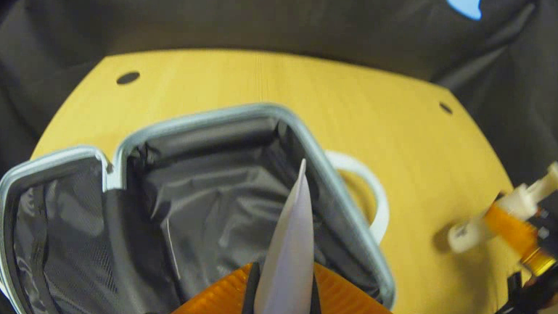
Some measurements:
(1) The surface at x=220, y=206 and the surface at x=185, y=270: which is further from the camera?
(A) the surface at x=185, y=270
(B) the surface at x=220, y=206
Solution: (B)
(2) Which of the surface at x=205, y=159 and the surface at x=486, y=183 is at the front, depth-wise?
(A) the surface at x=205, y=159
(B) the surface at x=486, y=183
Solution: (A)
(3) Report the depth value at the surface at x=388, y=102.
(A) 85.8 centimetres
(B) 48.7 centimetres
Solution: (B)
(4) Any idea how far the surface at x=309, y=75 is from the surface at x=388, y=102?
(A) 81.3 centimetres
(B) 50.7 centimetres
(C) 31.6 centimetres
(D) 19.7 centimetres
Solution: (D)
(5) For the surface at x=309, y=75 and the surface at x=144, y=108, how much farther from the camera is the first?
(A) 28.8 centimetres
(B) 7.4 centimetres
(C) 14.6 centimetres
Solution: (C)
(6) I want to know how far the surface at x=205, y=159 is from the surface at x=486, y=183.
(A) 43.6 centimetres
(B) 87.2 centimetres
(C) 61.7 centimetres
(D) 30.8 centimetres
Solution: (C)
